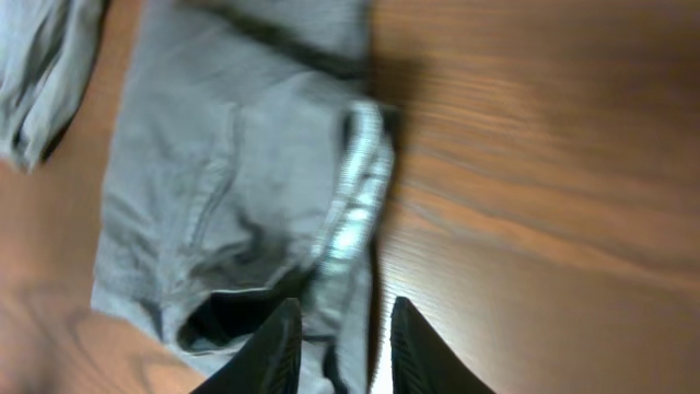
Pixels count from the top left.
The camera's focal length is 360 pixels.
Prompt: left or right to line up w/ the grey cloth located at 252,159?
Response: Left

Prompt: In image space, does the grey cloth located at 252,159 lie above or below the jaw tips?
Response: Above

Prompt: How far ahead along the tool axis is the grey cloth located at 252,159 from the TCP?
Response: 17.2 centimeters

